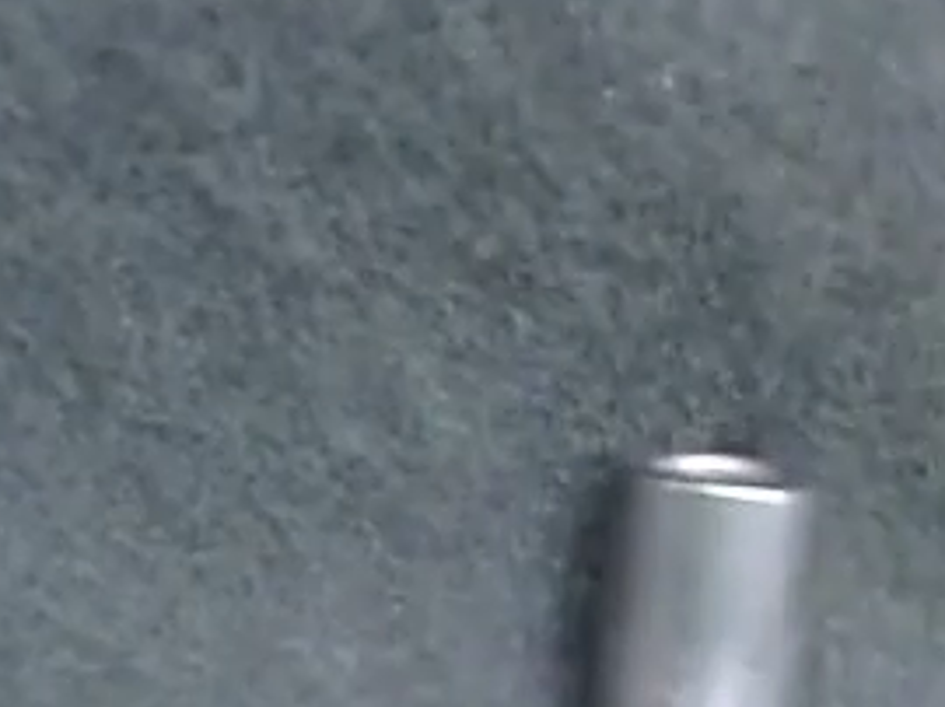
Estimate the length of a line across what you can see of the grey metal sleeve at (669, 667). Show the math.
True span ~ 1.9 cm
Edges: (597, 659), (795, 682)
Apparent span = sqrt((795 - 597)**2 + (682 - 659)**2) = 199 px
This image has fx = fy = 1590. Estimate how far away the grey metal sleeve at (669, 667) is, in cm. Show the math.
Distance = focal length * true span / apparent span = 1590 * 1.9 / 199 = 15.2 cm
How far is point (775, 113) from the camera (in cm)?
13.8
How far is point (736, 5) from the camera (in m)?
0.14
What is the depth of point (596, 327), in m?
0.14
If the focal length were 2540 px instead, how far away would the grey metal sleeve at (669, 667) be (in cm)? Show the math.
Distance = focal length * true span / apparent span = 2540 * 1.9 / 199 = 24.3 cm
